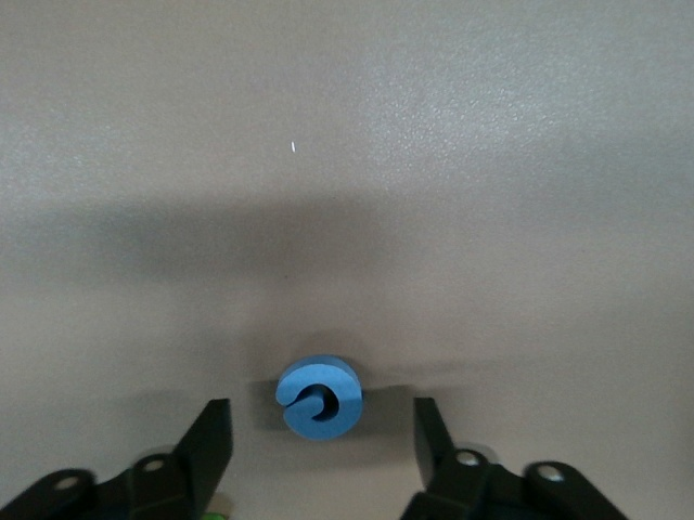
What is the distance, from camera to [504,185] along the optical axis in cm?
14.7

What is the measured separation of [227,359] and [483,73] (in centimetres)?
13.8

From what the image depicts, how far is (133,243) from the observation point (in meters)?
0.152

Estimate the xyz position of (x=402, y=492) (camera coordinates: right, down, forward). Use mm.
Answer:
(22, 96, 172)

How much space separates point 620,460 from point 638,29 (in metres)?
0.162

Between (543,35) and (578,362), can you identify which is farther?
(578,362)

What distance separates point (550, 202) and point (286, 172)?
0.094m

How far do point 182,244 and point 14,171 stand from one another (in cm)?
6.4

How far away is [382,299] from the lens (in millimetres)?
156

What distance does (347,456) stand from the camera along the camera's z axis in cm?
16.9

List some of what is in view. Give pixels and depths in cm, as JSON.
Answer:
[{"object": "blue letter", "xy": [318, 399], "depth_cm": 15.6}]

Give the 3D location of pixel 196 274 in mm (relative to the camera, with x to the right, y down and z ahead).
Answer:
(-56, 5, 154)

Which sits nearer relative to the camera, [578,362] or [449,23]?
[449,23]

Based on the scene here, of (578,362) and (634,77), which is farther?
(578,362)

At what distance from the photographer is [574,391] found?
163 mm

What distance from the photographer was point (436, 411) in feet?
0.459

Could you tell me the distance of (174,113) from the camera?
0.470ft

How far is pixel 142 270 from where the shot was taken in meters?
0.154
